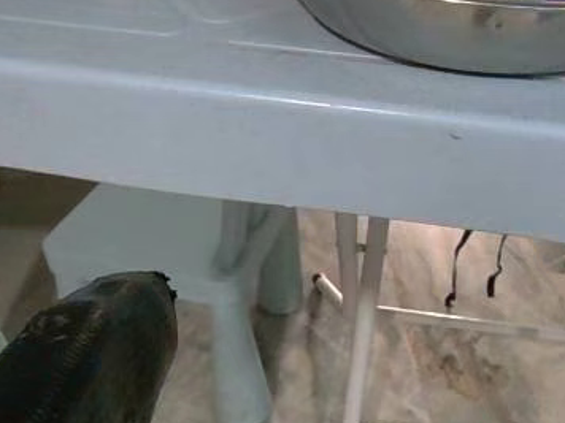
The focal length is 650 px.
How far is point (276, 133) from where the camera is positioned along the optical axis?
0.217 meters

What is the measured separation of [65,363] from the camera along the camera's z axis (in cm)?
6.8

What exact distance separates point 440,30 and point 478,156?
41mm

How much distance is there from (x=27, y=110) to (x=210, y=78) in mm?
67

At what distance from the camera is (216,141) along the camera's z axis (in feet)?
0.734

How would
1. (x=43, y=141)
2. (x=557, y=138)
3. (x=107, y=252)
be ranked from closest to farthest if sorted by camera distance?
(x=557, y=138) → (x=43, y=141) → (x=107, y=252)

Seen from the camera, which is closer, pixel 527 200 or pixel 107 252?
pixel 527 200

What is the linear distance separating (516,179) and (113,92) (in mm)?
135

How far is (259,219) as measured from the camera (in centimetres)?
87.4

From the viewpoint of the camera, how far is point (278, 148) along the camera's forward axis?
0.720 feet

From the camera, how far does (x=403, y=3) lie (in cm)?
20.2

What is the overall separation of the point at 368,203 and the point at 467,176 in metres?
0.034

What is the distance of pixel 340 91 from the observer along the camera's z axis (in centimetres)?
21.3

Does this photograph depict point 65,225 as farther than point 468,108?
Yes

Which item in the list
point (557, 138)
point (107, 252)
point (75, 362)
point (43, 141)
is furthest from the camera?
point (107, 252)

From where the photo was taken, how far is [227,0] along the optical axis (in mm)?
281

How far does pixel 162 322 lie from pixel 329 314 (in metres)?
1.025

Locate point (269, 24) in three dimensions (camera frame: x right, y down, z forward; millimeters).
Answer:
(-4, -72, 259)

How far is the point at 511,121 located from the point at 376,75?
0.160 feet

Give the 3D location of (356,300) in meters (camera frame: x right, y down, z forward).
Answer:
(0.093, 0.111, 0.801)

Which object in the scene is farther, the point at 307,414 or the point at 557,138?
the point at 307,414

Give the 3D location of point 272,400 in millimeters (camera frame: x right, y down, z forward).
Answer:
(-15, 286, 973)

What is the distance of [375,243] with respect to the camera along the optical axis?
715mm
